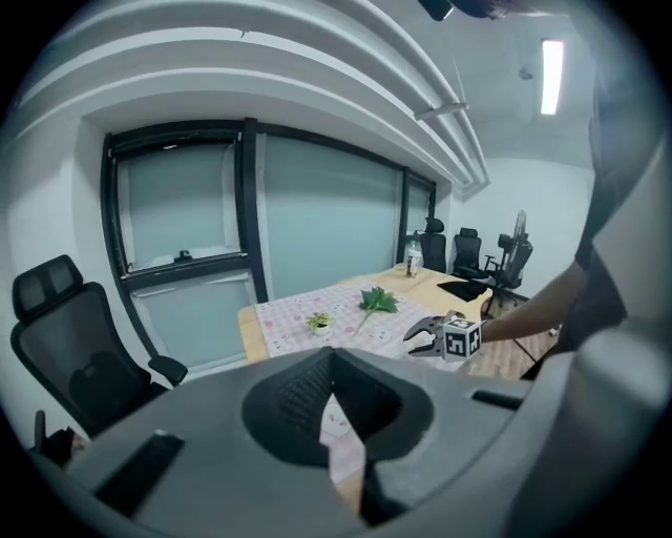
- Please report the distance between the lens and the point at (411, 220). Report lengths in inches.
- 80.4 in
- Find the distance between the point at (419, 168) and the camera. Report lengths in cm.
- 162.6 cm
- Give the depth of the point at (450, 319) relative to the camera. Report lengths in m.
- 0.320 m
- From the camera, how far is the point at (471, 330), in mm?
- 255 mm
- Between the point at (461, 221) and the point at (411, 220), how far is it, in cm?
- 164.0 cm
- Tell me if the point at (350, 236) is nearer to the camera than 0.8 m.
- no
